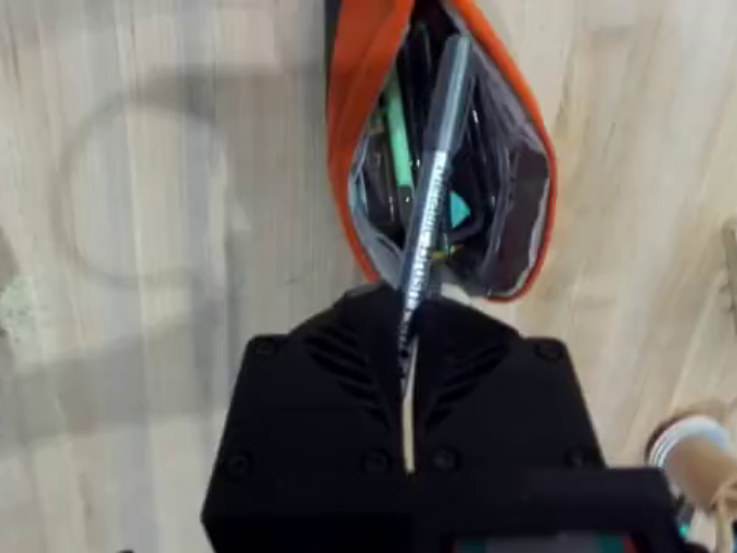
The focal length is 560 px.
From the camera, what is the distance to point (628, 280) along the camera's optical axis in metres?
0.459

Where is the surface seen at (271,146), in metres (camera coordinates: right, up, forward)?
(-0.062, 0.083, 0.364)

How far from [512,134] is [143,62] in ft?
0.710

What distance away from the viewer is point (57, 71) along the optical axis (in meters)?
0.326

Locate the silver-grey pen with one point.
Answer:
(433, 169)

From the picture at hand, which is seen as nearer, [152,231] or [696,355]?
[152,231]

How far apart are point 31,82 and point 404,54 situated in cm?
21.1

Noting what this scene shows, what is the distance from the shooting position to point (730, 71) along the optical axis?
1.310 ft

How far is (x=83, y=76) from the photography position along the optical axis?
0.330m

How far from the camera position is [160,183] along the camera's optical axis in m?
0.362

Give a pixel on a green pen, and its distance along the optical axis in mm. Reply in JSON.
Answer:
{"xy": [395, 139], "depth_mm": 339}

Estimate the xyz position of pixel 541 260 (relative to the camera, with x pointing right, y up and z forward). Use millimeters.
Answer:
(99, 9, 316)

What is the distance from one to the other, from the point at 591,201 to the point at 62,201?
36.6cm

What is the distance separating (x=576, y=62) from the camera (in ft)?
1.234

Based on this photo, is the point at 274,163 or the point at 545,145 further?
the point at 274,163

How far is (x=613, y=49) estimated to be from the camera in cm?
37.7

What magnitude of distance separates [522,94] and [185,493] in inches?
15.59

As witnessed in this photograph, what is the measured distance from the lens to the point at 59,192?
354 mm

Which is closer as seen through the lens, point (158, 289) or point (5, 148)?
point (5, 148)
